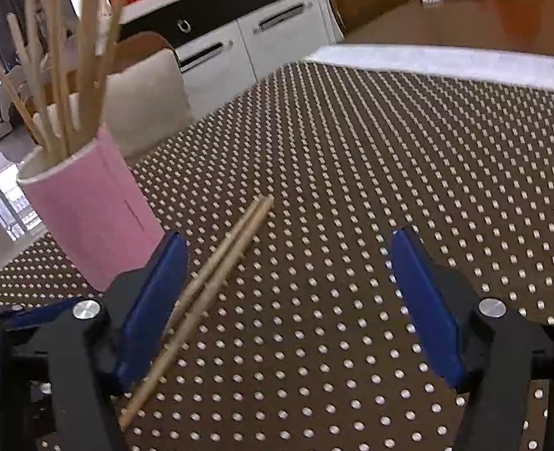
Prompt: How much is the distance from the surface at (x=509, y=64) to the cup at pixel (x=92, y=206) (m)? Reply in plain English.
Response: The direct distance between the surface at (x=509, y=64) and the cup at pixel (x=92, y=206) works out to 0.423 m.

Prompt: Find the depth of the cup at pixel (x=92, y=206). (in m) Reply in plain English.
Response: The distance from the camera to the cup at pixel (x=92, y=206) is 0.223 m.

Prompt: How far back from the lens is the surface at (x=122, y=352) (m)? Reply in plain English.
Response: Relative to the camera, the surface at (x=122, y=352) sits at a depth of 0.071 m.

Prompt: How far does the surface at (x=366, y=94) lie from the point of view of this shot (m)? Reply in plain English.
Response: In this image, the depth of the surface at (x=366, y=94) is roughly 0.376 m.

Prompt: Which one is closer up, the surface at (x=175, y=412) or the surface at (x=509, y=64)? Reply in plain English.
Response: When the surface at (x=175, y=412) and the surface at (x=509, y=64) are compared by distance to the camera, the closer is the surface at (x=175, y=412).

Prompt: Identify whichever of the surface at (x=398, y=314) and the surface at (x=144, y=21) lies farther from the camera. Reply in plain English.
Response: Looking at the surface at (x=398, y=314) and the surface at (x=144, y=21), the one further back is the surface at (x=144, y=21).

